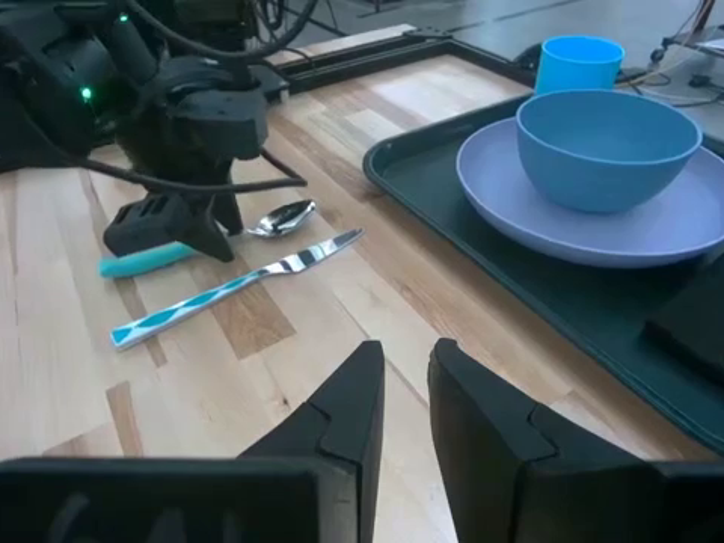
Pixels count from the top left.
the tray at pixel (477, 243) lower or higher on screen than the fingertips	higher
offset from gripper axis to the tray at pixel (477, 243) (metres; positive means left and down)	(-0.095, 0.070)
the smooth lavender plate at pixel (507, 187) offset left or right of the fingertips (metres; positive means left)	-0.135
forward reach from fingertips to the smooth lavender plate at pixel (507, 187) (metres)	0.382
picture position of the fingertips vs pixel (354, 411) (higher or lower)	higher
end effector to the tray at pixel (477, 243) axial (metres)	0.321
